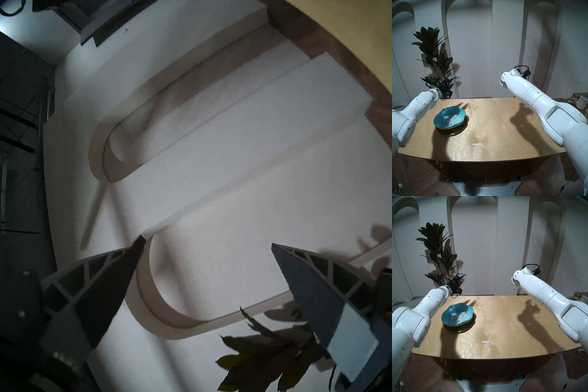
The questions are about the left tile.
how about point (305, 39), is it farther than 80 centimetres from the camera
yes
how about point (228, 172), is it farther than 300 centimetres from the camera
no
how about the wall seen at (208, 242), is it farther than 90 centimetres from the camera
yes
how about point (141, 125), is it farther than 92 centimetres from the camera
yes
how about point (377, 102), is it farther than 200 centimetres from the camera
no
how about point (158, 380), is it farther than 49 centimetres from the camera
yes
